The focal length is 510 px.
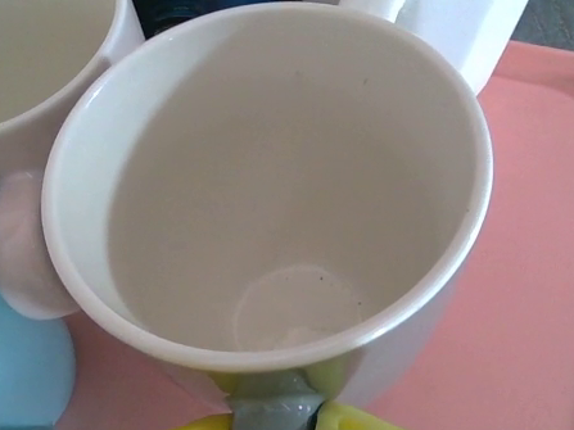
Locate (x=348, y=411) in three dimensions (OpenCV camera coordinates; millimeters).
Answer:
(10, 32, 80)

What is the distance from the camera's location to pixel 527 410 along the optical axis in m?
0.172

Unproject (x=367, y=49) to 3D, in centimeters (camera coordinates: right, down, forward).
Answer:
(1.7, -3.4, 10.8)

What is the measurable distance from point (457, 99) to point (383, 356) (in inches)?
1.87

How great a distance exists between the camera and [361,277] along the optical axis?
137 millimetres

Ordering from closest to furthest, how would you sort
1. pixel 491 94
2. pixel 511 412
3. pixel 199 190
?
pixel 199 190 < pixel 511 412 < pixel 491 94

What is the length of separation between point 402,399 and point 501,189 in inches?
3.85

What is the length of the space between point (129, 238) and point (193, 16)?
91mm

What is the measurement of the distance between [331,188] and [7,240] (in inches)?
3.17

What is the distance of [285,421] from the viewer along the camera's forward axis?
7.7cm

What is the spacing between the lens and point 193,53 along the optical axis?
11.2 cm

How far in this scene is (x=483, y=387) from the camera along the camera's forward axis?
177mm

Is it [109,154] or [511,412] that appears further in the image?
[511,412]

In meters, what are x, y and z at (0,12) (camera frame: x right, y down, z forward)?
(-0.092, -0.065, 0.161)

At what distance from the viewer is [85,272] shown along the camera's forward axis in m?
0.083

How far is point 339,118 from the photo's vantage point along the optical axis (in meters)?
0.119

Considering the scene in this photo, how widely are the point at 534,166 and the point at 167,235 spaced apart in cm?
16.7

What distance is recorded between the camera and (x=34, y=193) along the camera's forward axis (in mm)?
122

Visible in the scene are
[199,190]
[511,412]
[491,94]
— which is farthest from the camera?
[491,94]

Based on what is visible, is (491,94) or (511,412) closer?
(511,412)

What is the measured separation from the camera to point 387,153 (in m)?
0.115

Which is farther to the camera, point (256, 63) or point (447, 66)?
point (256, 63)

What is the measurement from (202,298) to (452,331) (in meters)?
0.102
